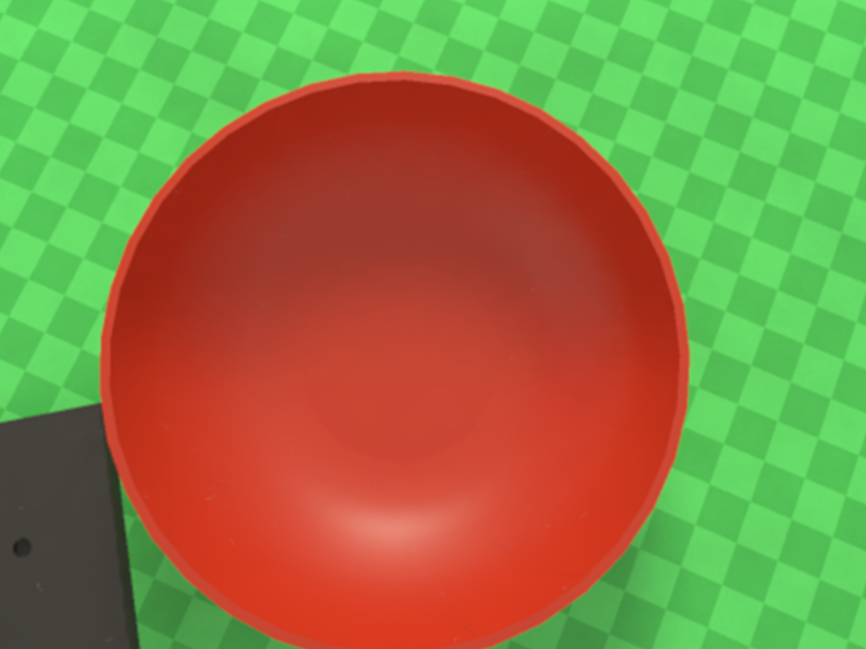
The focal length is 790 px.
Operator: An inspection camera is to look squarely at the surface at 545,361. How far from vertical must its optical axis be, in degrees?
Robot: About 31 deg.
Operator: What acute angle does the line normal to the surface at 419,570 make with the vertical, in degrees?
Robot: About 43 deg.
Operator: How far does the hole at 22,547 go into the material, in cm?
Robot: About 0.3 cm.
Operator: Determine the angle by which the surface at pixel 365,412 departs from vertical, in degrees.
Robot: About 90 deg.
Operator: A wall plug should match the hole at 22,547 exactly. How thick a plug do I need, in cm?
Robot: About 0.6 cm.
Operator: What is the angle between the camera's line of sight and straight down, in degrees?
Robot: About 7 deg.
